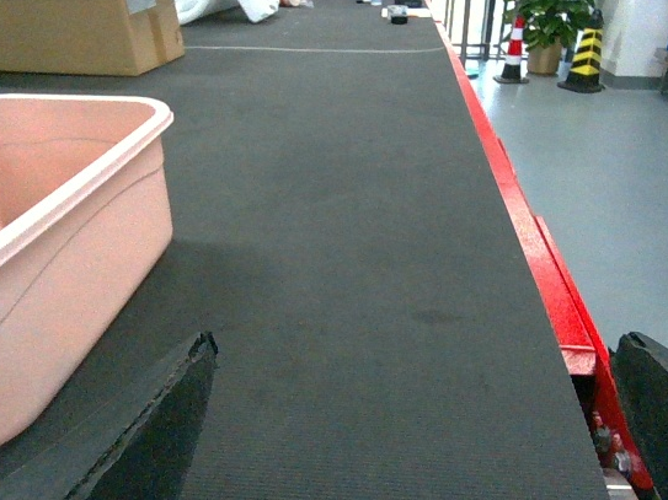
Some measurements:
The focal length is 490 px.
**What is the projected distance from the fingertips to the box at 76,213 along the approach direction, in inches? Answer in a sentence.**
The box at 76,213 is 8.3 in ahead.

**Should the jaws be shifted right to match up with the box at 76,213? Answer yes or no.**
no

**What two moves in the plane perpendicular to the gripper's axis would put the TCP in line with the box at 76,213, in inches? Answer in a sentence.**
It's 8.1 in to the left and 3.2 in down.

